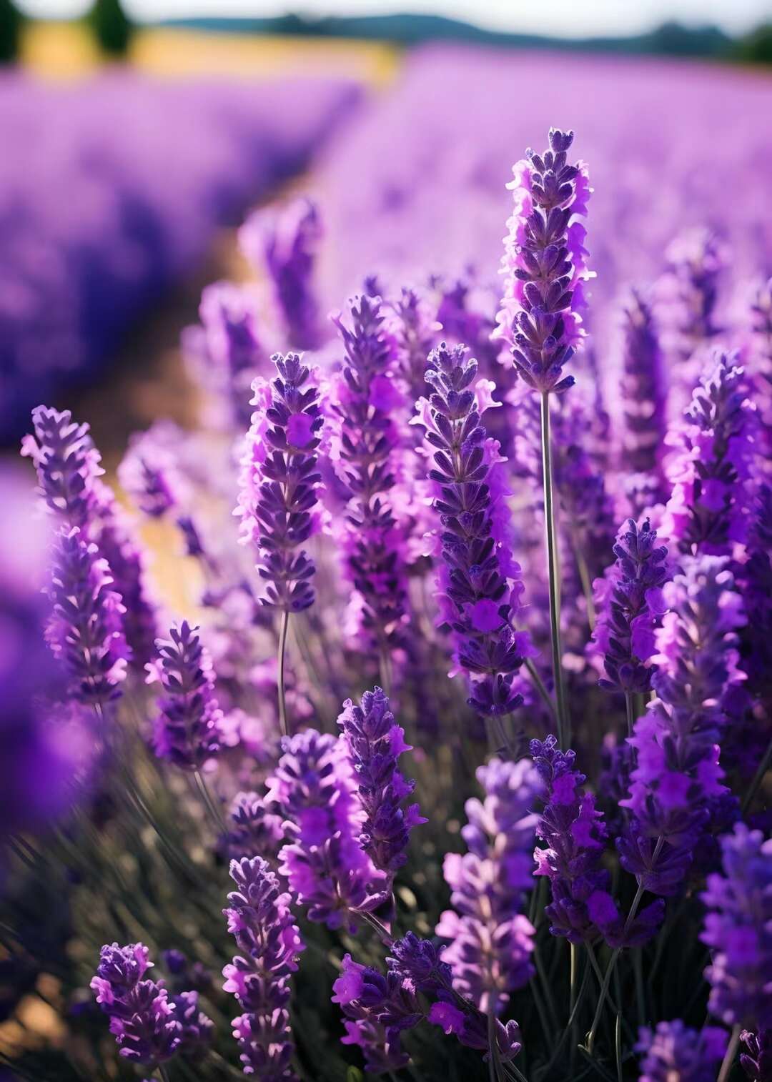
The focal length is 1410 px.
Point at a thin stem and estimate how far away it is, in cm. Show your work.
Location: (551, 569)
Edge pixels: (545, 391), (564, 747)
Size in the image = √((564 − 545)² + (747 − 391)²) = 357 px
Actual size ≈ 6.4 cm
Distance from the camera = focal length × actual size / size in the image = 1410 × 6.4 / 357 = 25.3 cm
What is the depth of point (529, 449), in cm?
29.4
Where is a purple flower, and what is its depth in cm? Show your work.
Location: (473, 534)
Edge pixels: (444, 343), (500, 713)
Size in the image = √((500 − 444)² + (713 − 343)²) = 374 px
Actual size ≈ 6.5 cm
Distance from the camera = focal length × actual size / size in the image = 1410 × 6.5 / 374 = 24.5 cm
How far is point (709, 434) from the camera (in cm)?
25.2
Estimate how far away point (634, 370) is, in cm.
32.7
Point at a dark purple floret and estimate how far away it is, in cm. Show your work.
Location: (186, 701)
Edge pixels: (182, 622), (189, 770)
Size in the image = √((189 − 182)² + (770 − 622)²) = 148 px
Actual size ≈ 2.8 cm
Distance from the camera = focal length × actual size / size in the image = 1410 × 2.8 / 148 = 26.7 cm
